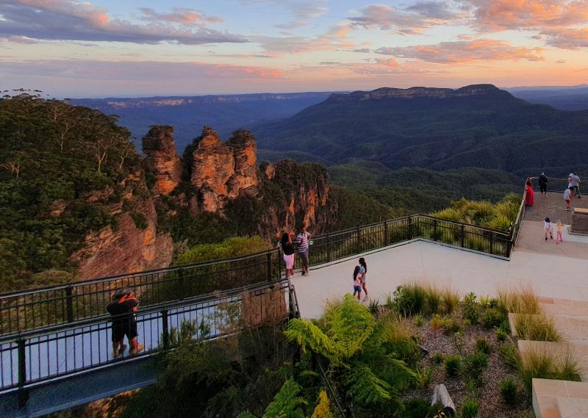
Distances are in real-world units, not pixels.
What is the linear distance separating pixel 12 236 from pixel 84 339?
74.7ft

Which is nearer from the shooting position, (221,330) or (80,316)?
(221,330)

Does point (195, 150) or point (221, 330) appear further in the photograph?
point (195, 150)

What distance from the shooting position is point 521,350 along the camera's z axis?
272 inches

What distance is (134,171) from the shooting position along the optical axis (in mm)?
45094

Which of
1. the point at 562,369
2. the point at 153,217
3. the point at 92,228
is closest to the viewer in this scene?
the point at 562,369

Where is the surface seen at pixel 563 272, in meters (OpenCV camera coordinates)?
(8.33, 1.98, 13.09)

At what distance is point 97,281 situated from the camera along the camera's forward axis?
10.1 meters

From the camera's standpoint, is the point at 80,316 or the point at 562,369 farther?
the point at 80,316

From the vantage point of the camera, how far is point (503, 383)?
642 centimetres

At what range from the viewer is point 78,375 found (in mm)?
7387

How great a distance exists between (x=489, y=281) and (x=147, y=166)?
4868 cm

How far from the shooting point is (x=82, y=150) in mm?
39562

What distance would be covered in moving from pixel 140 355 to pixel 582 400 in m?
6.94

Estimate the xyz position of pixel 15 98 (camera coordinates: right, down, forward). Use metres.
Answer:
(-28.87, -11.41, 43.81)

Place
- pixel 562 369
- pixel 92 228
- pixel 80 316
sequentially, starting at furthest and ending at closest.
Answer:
1. pixel 92 228
2. pixel 80 316
3. pixel 562 369

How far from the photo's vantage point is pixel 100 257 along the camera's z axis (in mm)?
31703

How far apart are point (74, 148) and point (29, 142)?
3.52 metres

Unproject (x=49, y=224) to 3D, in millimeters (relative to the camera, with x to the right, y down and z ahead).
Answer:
(-17168, 1084, 29734)

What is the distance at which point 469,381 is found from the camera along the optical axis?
6844 mm

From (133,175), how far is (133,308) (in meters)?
38.8

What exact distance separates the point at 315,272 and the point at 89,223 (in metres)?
24.6

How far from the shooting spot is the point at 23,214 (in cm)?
2945
